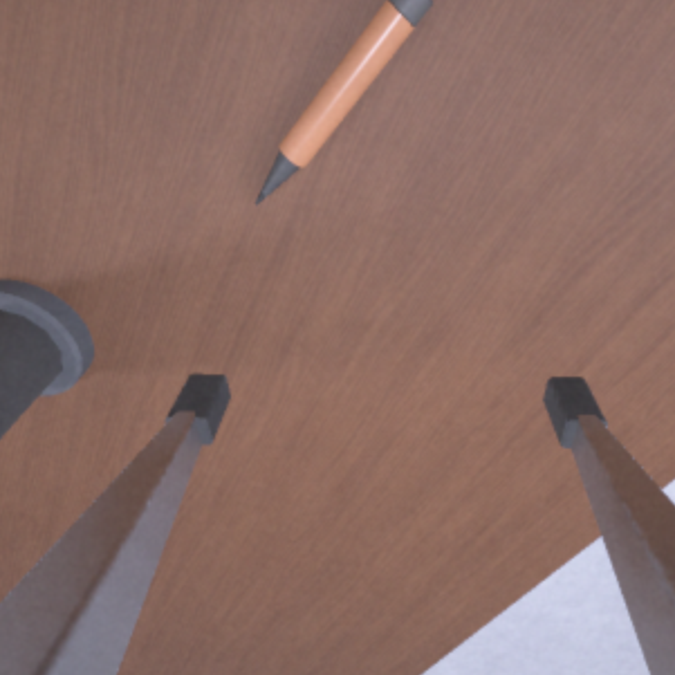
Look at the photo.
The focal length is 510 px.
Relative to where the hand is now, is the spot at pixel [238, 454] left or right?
Left.

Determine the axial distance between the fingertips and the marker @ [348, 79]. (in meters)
Around 0.190 meters.

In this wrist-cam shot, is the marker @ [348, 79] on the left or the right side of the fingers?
Left.

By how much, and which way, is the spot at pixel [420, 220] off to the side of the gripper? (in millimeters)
Right 19 millimeters.

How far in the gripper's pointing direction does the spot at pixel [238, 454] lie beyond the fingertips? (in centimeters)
Around 21.3 centimeters.

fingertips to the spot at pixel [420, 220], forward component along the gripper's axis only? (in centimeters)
Around 20.7 centimeters.

